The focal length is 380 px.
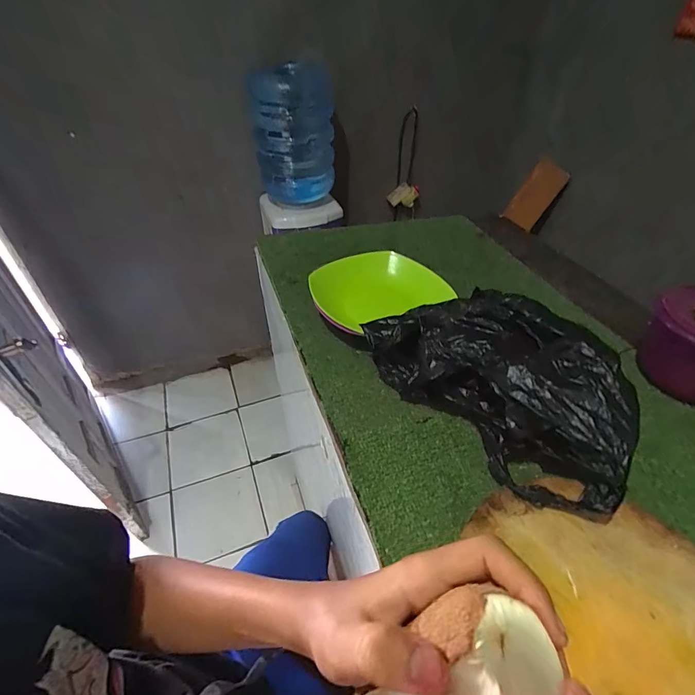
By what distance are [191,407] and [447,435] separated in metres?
1.63

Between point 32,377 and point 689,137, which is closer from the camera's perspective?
point 32,377

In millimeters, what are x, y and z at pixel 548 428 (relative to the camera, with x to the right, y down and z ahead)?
(193, 78, 370)

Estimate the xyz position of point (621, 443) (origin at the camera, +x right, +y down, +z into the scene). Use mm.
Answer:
(248, 87, 348)

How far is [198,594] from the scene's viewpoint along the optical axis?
0.29 metres

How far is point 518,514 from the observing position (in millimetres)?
373

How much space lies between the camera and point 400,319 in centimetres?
49.3

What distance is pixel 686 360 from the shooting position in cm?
62.6

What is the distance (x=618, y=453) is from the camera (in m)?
0.34

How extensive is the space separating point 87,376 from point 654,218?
8.056ft

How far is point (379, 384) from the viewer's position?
519 mm

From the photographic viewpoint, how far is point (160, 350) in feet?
6.74

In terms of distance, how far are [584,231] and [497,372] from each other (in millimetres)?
1448

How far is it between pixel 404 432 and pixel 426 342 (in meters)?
0.11

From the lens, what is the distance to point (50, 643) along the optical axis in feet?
0.68

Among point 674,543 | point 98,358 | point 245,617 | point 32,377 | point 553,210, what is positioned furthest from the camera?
point 98,358

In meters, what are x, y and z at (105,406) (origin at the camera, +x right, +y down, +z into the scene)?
(-1.155, 0.281, 1.835)

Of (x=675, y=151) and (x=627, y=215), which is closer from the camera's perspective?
(x=675, y=151)

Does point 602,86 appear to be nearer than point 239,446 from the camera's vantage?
Yes

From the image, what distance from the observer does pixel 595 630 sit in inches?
11.92

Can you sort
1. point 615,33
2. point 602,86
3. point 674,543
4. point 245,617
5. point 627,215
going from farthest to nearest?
point 627,215
point 602,86
point 615,33
point 674,543
point 245,617

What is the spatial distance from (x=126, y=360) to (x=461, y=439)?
2.05m

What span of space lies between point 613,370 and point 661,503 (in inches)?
6.23
